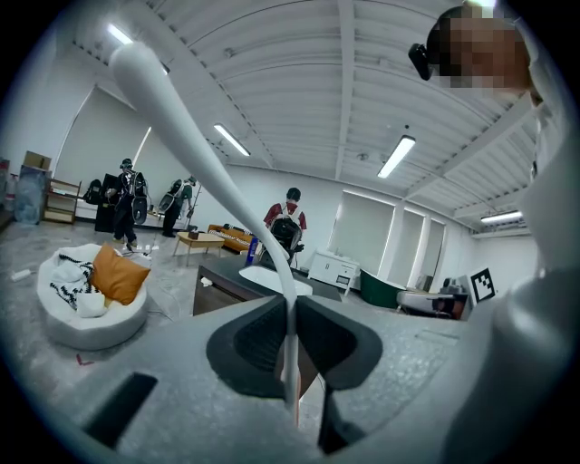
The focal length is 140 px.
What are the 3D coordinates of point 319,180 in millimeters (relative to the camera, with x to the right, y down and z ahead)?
(841, -1395, 3783)

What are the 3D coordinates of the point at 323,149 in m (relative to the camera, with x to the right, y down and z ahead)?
(0.721, -1.696, 2.652)

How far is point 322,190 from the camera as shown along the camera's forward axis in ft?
12.30

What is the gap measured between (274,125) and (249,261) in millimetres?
2604

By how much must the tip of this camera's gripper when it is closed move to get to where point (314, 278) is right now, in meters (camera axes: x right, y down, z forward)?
(0.574, 1.124, 2.995)

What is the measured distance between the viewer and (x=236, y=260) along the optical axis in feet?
3.04

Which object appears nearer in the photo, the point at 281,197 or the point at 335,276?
the point at 335,276

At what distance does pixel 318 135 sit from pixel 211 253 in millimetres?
3438

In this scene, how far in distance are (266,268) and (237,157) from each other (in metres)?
4.56

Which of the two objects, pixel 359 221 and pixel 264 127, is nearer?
pixel 264 127

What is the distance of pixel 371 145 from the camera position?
200.3 centimetres

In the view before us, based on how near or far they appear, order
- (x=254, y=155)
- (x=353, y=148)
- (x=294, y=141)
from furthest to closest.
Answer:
(x=254, y=155) > (x=294, y=141) > (x=353, y=148)

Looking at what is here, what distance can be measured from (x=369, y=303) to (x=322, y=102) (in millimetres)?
3944

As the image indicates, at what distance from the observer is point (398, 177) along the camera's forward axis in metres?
2.55

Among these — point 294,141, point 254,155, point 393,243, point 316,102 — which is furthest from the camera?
point 254,155

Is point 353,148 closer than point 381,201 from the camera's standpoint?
Yes

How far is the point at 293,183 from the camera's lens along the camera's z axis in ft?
12.95

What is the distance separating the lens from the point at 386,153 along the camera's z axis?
6.638ft

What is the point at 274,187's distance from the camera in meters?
4.07

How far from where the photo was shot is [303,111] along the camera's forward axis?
5.778 ft

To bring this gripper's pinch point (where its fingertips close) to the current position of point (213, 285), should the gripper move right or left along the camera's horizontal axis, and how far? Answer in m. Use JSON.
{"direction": "left", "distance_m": 0.428}

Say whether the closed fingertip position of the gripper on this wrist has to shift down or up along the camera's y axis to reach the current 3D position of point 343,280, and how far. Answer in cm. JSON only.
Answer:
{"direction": "down", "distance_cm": 114.5}

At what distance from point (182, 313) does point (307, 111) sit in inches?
121.55

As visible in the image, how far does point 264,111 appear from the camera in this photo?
1.96 meters

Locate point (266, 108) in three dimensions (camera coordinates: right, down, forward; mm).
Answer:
(-395, -2045, 1854)

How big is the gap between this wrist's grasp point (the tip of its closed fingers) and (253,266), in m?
0.89

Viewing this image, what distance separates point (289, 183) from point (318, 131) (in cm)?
193.8
